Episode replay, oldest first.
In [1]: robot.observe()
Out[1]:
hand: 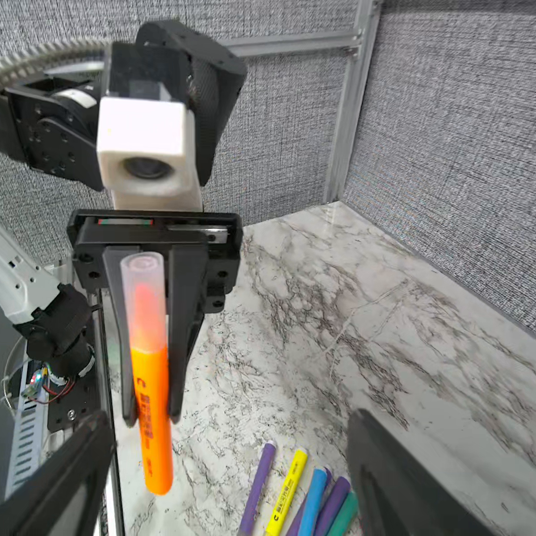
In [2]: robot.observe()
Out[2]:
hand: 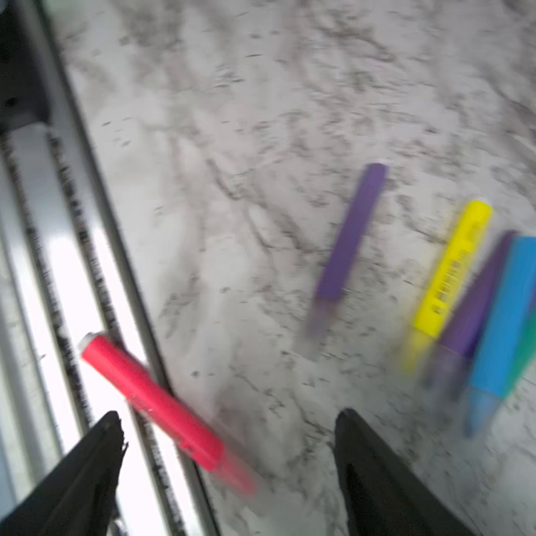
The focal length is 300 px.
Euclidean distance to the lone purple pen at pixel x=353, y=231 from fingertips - 13.8 cm
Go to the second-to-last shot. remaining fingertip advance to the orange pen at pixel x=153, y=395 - 2.8 cm
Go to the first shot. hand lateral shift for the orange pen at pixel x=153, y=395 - 3.5 cm left
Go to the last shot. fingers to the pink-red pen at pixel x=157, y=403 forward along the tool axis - 5.1 cm
